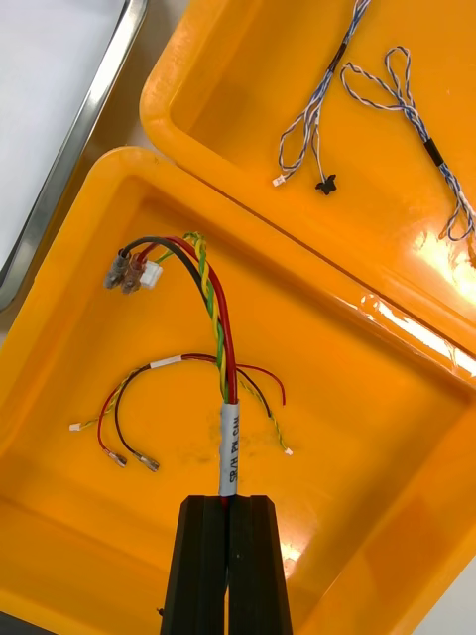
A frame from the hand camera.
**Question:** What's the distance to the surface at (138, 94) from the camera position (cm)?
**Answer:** 26.0cm.

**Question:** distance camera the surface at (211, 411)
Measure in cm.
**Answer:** 30.6cm.

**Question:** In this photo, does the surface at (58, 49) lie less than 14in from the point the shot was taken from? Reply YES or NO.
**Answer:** YES.

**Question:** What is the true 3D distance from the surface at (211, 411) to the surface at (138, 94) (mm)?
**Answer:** 232mm.

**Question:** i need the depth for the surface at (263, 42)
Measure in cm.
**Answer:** 25.4cm.

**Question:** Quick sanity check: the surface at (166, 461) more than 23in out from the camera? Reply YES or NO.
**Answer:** NO.

